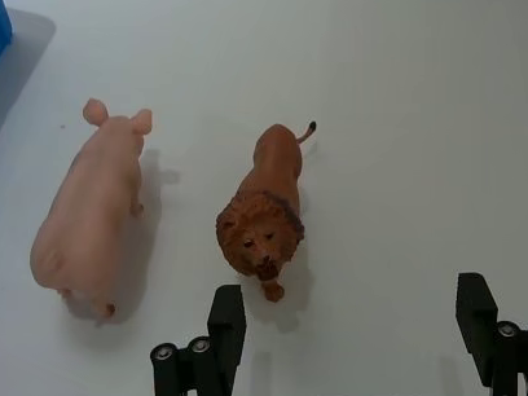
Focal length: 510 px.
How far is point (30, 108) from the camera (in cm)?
27.7
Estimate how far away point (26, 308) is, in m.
0.21
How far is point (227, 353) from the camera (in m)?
0.15
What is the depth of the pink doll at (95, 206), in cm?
20.0
